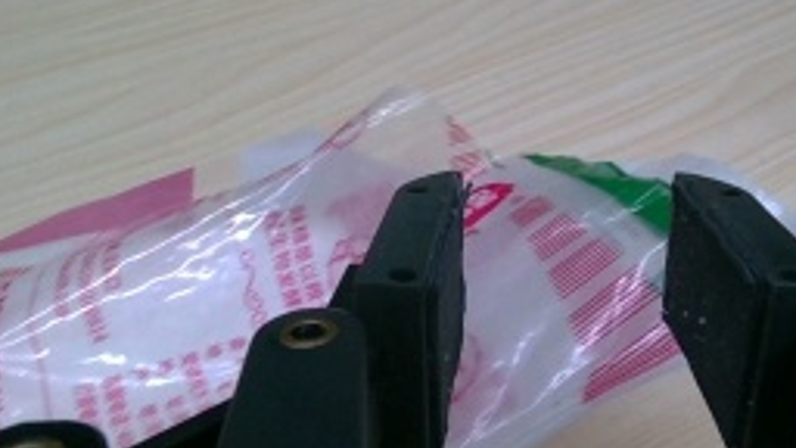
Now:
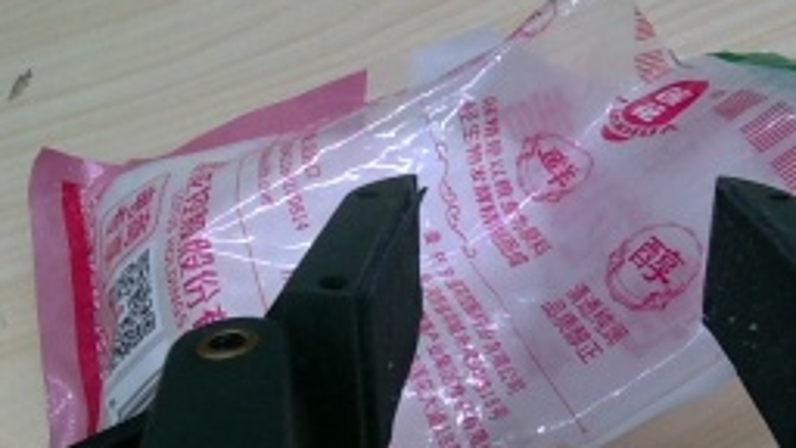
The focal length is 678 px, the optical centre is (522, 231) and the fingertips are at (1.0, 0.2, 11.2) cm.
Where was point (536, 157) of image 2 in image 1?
[348, 259]
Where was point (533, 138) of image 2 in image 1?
[346, 240]
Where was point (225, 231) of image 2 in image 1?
[14, 347]
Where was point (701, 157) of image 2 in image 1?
[494, 262]
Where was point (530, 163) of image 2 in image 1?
[341, 265]
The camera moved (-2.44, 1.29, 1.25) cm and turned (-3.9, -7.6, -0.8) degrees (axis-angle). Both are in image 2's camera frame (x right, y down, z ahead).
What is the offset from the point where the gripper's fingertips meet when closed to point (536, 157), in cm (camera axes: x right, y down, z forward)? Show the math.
In image 1: (348, 259)
Lens distortion: small
With the camera's turn undone = (348, 259) rotated by (3.9, 7.6, 0.8) degrees = (441, 211)
Parallax in x = 441 - 536 = -95 px
Pixels from centre = 441 - 522 = -81 px
Depth = (focal length × move right - pixels from centre × move ahead) / parallax = (678 × (-2.44) - (-81) × 1.25) / (-95) = (-1654.32 - (-101.25)) / (-95) = -1553.07 / (-95) = 16.3 cm
Right of the camera = (x - centre x) × depth / focal length = (536 - 522) × 16.3 / 678 = 0.3 cm
Down from the camera = (y - centre y) × depth / focal length = (157 - 231) × 16.3 / 678 = -1.8 cm
Offset = (right, down, depth) - fingertips = (0.3, -1.8, 16.3) - (1.0, 0.2, 11.2) = (-0.7, -2.0, 5.1) cm
If I closed now, would that point be between the fingertips? no
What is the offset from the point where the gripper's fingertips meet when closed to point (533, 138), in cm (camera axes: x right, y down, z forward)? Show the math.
In image 1: (346, 240)
Lens distortion: small
With the camera's turn undone = (346, 240) rotated by (3.9, 7.6, 0.8) degrees = (439, 192)
Parallax in x = 439 - 533 = -94 px
Pixels from centre = 439 - 522 = -83 px
Depth = (focal length × move right - pixels from centre × move ahead) / parallax = (678 × (-2.44) - (-83) × 1.25) / (-94) = (-1654.32 - (-103.75)) / (-94) = -1550.57 / (-94) = 16.5 cm
Right of the camera = (x - centre x) × depth / focal length = (533 - 522) × 16.5 / 678 = 0.3 cm
Down from the camera = (y - centre y) × depth / focal length = (138 - 231) × 16.5 / 678 = -2.3 cm
Offset = (right, down, depth) - fingertips = (0.3, -2.3, 16.5) - (1.0, 0.2, 11.2) = (-0.7, -2.5, 5.3) cm
If I closed now, would that point be between the fingertips? no
